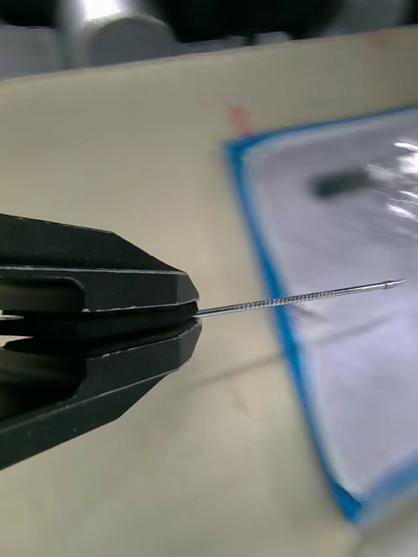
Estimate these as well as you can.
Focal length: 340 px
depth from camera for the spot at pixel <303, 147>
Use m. approximately 0.176 m
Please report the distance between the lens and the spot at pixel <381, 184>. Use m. approximately 0.186 m
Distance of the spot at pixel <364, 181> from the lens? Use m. approximately 0.183 m
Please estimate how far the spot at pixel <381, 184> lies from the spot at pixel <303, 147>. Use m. approximately 0.049 m
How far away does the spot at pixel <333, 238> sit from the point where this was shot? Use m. approximately 0.175 m
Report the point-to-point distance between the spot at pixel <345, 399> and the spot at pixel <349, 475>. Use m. approximately 0.038 m
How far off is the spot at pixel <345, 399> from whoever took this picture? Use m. approximately 0.171 m
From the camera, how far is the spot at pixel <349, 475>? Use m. approximately 0.169 m
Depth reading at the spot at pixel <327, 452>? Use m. approximately 0.167 m
